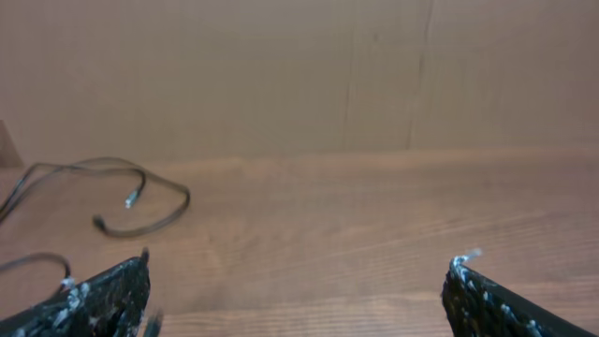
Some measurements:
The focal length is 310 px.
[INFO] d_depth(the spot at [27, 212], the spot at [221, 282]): 12.2 centimeters.
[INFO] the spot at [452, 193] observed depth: 51.7 centimeters.
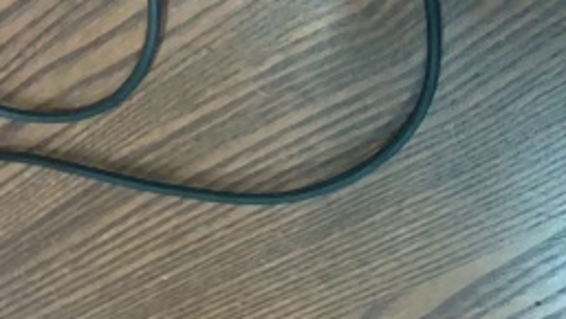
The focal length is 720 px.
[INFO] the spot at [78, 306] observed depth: 30.3 centimeters.
